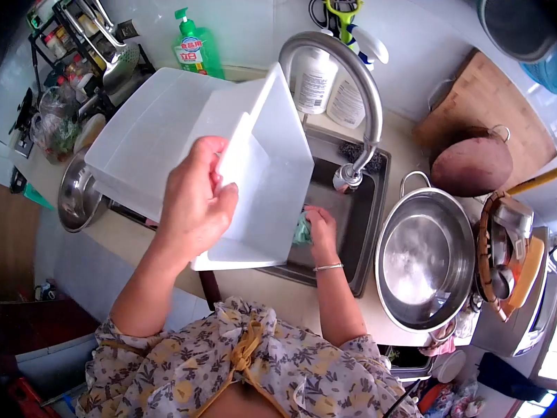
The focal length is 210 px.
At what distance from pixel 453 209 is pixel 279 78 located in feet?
1.590

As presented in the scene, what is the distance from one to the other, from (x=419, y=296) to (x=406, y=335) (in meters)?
0.130

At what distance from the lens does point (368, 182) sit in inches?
27.65

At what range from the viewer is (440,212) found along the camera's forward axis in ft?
1.330

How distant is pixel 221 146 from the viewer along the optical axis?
0.209m

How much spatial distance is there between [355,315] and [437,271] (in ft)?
0.890

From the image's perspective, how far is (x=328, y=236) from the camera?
0.408 metres

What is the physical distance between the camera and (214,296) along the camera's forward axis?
15.18 inches

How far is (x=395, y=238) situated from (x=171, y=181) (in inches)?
18.23

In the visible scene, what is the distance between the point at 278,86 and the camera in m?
0.264

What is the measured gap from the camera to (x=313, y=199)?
2.252 ft

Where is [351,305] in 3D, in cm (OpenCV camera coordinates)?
(13.3, 17.6, 34.7)

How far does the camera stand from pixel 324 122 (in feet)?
1.711

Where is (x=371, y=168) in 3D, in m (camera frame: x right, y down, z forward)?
(0.249, -0.109, 0.528)

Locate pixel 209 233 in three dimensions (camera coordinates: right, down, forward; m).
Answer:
(-0.061, 0.021, 0.180)

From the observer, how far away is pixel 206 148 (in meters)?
0.188

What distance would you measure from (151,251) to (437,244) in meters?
0.586
